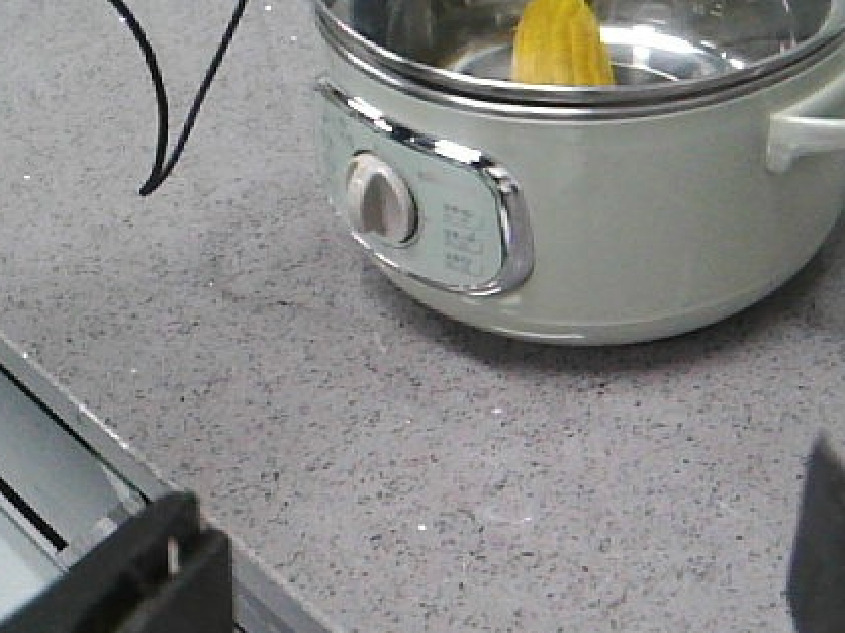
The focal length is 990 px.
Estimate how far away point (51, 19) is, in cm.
71.3
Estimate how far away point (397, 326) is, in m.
0.466
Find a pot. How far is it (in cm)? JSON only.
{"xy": [637, 207], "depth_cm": 36.7}
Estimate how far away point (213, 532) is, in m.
0.113
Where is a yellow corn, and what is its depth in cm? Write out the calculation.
Pixel: (560, 49)
Opposite edges: (516, 33), (599, 33)
Span in the image = 599 - 516 = 83 px
Actual span ≈ 4.0 cm
Depth = focal length · actual span / span in the image = 990 · 4.0 / 83 = 47.7 cm
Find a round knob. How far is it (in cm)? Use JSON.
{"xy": [381, 205], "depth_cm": 40.2}
